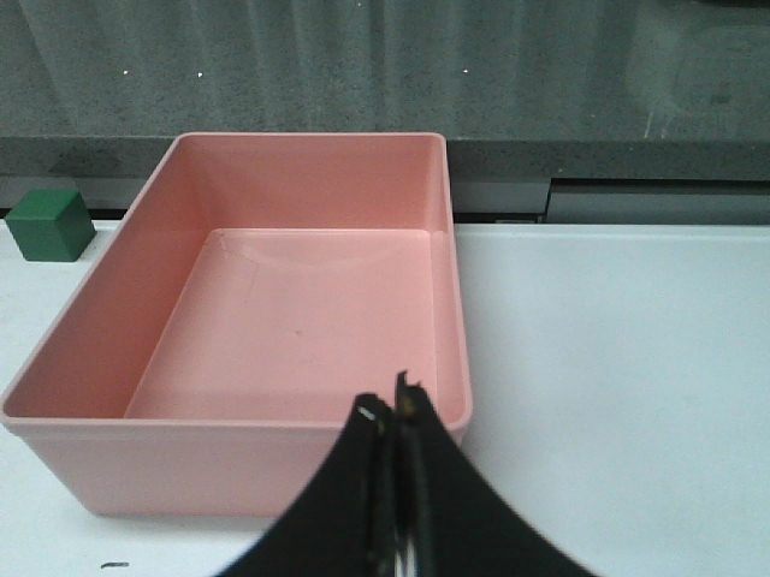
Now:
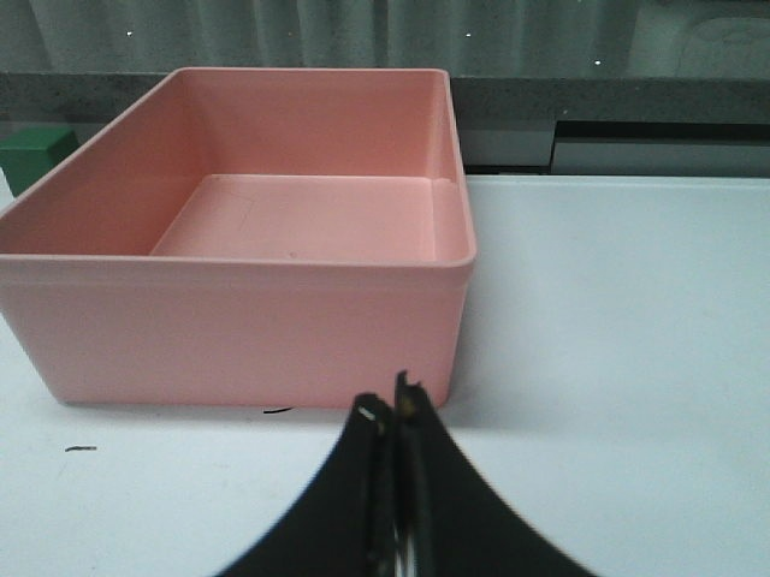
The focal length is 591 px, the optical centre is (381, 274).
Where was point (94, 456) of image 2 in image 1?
[127, 572]
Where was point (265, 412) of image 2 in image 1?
hidden
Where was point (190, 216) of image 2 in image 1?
[198, 284]
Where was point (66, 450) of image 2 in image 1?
[102, 566]
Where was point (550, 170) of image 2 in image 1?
[546, 217]
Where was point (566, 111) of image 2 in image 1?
[561, 169]
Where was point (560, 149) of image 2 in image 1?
[555, 199]
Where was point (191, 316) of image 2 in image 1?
[210, 460]
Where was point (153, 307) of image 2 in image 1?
[175, 454]
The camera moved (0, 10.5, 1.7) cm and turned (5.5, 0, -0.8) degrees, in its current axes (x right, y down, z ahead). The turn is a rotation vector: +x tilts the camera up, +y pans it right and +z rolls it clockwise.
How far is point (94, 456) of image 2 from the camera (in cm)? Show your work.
In image 1: (127, 572)
Lens distortion: small
Corrected for the turn = (127, 572) rotated by (-5.5, 0, 0.8) degrees = (108, 643)
Parallax in y = 643 - 456 = 187 px
Pixels from centre = 643 - 274 = 369 px
Depth = (focal length * move down - pixels from centre * move ahead) / parallax = (591 * 10.5 - 369 * 1.7) / 187 = (6205.5 - 627.3) / 187 = 5578.2 / 187 = 29.8 cm
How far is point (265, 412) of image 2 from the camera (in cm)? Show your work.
In image 1: hidden, so can't triangulate
Depth ≈ 32.4 cm
